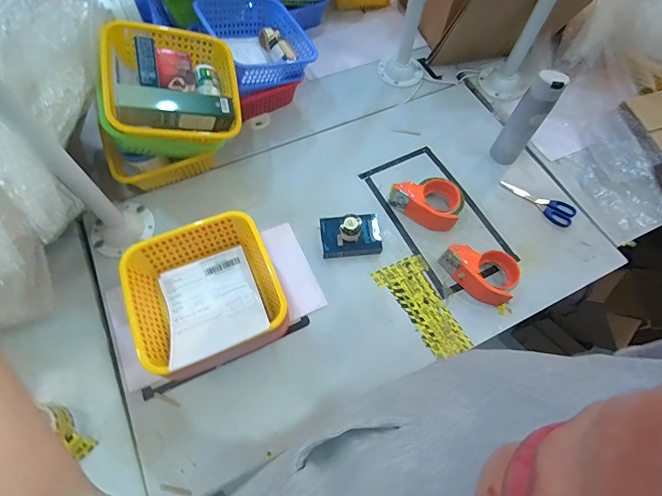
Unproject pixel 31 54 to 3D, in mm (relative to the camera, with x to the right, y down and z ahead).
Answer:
(-467, -303, 570)

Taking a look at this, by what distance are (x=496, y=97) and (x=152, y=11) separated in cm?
90.6

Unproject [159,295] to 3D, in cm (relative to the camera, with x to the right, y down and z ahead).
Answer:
(-30.2, 8.4, 64.2)

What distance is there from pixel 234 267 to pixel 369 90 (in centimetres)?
64.1

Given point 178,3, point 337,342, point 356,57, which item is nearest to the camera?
point 337,342

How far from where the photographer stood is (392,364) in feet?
2.211

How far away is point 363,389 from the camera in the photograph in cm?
65.0

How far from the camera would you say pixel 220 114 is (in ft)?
2.202

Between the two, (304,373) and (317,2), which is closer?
(304,373)

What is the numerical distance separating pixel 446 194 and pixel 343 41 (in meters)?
0.637

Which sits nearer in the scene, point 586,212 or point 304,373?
point 304,373

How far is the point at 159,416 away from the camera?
621mm

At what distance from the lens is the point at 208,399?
631 mm

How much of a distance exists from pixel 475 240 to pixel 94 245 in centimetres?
80.4

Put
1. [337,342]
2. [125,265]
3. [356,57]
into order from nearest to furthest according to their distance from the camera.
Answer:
1. [125,265]
2. [337,342]
3. [356,57]

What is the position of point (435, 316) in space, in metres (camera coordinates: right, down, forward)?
(0.204, 0.134, 0.712)

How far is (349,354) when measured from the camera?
67.3 centimetres

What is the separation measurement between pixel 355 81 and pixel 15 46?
2.393ft

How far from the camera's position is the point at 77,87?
0.615 meters

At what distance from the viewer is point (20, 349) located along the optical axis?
666 millimetres

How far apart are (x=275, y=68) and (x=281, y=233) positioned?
0.367 meters

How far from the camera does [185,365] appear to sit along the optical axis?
520 mm

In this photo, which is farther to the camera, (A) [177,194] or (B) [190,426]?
(A) [177,194]
